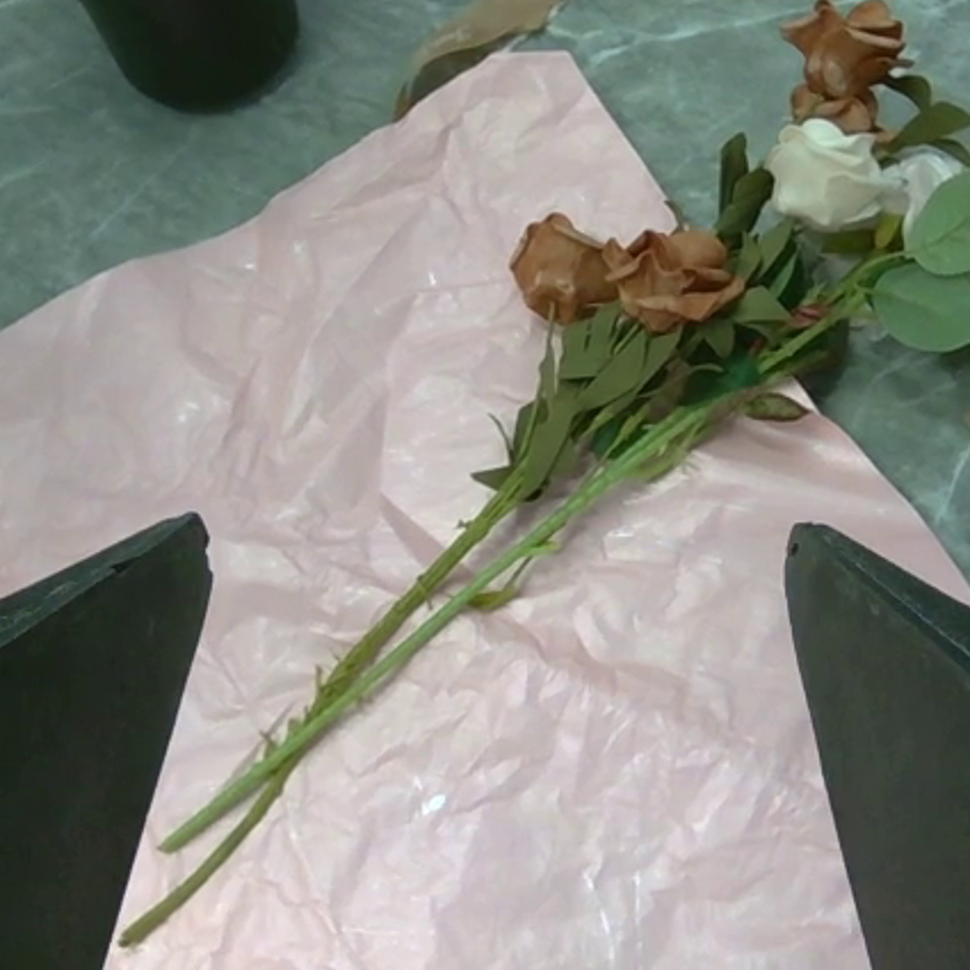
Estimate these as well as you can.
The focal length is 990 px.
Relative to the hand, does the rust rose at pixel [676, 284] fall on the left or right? right
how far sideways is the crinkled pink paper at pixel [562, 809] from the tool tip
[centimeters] right 1.8
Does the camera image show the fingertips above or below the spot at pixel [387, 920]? above
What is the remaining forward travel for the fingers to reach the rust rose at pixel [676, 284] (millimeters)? 192
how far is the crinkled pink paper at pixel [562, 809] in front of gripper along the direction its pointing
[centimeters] 4.4
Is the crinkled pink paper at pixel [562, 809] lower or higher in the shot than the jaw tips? lower
